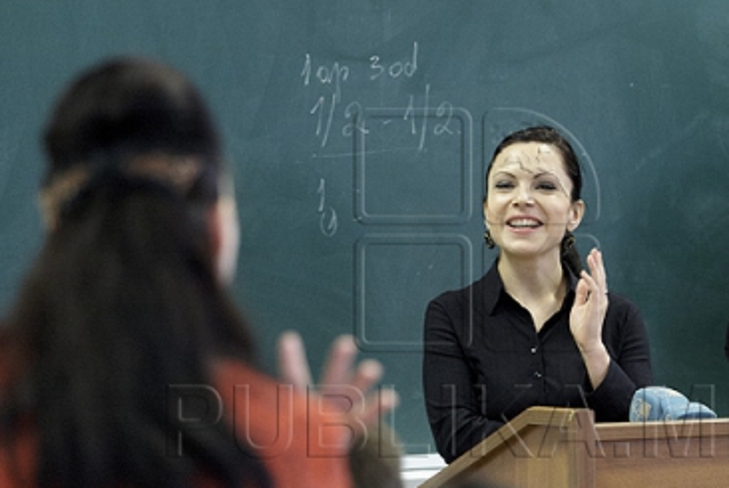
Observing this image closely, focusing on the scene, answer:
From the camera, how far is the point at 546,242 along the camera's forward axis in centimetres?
783

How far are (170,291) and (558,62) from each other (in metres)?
5.68

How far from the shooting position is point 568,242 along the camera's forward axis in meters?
8.06

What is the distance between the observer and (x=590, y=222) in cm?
883

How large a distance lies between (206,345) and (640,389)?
409cm

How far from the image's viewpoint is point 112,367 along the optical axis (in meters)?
3.08

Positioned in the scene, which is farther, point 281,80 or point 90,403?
point 281,80

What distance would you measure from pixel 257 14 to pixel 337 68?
0.85ft

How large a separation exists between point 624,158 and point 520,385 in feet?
4.71

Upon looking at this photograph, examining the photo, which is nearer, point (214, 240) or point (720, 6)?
point (214, 240)

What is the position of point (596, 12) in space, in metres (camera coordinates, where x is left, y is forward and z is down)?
(-0.64, 8.79, -0.63)

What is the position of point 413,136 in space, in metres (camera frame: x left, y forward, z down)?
(-0.13, 8.53, -0.29)

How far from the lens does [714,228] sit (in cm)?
897

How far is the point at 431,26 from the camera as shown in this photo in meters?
8.55

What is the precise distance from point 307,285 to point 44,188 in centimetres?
517

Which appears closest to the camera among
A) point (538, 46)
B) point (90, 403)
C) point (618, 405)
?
point (90, 403)

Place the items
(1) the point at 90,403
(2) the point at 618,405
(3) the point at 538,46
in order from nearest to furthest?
(1) the point at 90,403 → (2) the point at 618,405 → (3) the point at 538,46

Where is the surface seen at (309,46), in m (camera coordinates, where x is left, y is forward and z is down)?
(0.14, 8.42, -0.52)

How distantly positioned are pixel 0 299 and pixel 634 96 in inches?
74.9

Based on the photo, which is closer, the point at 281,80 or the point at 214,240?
the point at 214,240

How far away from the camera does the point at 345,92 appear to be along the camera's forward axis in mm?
8450

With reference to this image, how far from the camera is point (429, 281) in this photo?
860 centimetres

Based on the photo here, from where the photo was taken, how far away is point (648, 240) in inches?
350
